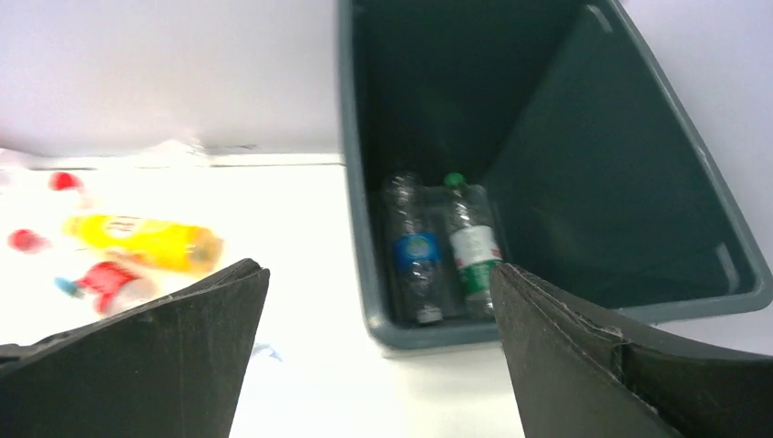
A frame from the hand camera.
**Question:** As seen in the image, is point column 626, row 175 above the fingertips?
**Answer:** Yes.

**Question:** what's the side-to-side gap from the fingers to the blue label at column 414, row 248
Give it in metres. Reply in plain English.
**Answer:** The sideways correction needed to align the end effector with the blue label at column 414, row 248 is 0.044m to the right.

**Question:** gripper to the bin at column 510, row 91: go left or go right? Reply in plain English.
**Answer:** Measured against the claw, the bin at column 510, row 91 lies right.

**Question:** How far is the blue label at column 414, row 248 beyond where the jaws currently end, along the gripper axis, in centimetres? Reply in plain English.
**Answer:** Moving straight along its axis, the tool tip reaches the level of the blue label at column 414, row 248 after 23.4cm.

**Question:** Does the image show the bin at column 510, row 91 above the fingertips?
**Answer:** Yes.

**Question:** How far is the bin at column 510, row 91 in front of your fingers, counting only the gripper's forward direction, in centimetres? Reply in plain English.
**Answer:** The bin at column 510, row 91 lies ahead of the gripper tips, along the gripper axis, by 33.4cm.

